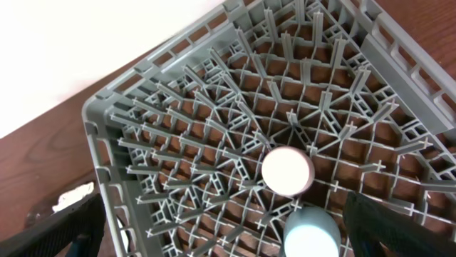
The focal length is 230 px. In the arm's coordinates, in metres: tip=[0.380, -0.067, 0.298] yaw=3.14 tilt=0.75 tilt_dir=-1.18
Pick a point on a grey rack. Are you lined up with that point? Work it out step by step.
Grey rack: at (303, 74)
Going straight down, the gripper lands at: (282, 195)
Offset right in the image ≈ 0.036 m
Offset up in the image ≈ 0.180 m
Image right, in the arm's axes = (cos(yaw), sin(yaw)) = (cos(3.14), sin(3.14)) = (-1.000, 0.002)
Image up, in the arm's axes = (-sin(yaw), cos(yaw)) = (-0.002, -1.000)
Move = offset right × image right + offset up × image up = 0.036 × (-1.000, 0.002) + 0.180 × (-0.002, -1.000) = (-0.036, -0.180) m
Target = tip + move = (0.380, -0.067) + (-0.036, -0.180) = (0.344, -0.247) m
Length of the move = √((-0.036)² + (-0.180)²) = 0.184 m
Lined up (within 0.02 m)? 0.184 ≥ 0.02, so no
